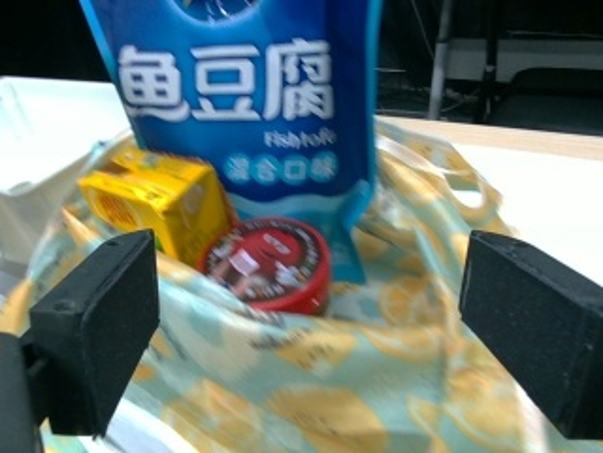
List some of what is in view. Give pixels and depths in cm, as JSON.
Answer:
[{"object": "bag", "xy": [326, 397], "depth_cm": 15.6}, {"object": "blue pouch", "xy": [251, 104], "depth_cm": 20.6}]

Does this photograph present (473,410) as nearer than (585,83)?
Yes

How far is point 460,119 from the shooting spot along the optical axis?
5.905 ft

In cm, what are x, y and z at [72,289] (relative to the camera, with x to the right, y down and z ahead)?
(-4.0, 1.1, 6.9)

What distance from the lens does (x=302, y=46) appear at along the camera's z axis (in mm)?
190

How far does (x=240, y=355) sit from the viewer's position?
0.159 meters

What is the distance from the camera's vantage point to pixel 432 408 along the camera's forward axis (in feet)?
0.516

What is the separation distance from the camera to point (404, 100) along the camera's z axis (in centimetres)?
204.6

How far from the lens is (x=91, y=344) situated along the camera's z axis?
6.5 cm

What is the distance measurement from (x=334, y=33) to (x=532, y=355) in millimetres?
153

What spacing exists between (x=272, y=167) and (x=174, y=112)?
6.1 centimetres

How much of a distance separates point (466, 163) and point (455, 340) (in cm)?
10.4

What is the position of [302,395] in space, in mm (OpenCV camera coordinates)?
(0, 64, 155)

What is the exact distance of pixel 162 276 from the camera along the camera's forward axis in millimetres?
182

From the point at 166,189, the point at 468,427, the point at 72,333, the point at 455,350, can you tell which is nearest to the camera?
the point at 72,333

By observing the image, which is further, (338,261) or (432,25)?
(432,25)

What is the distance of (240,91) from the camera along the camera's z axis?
0.674 feet

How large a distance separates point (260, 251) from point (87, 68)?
5.179ft
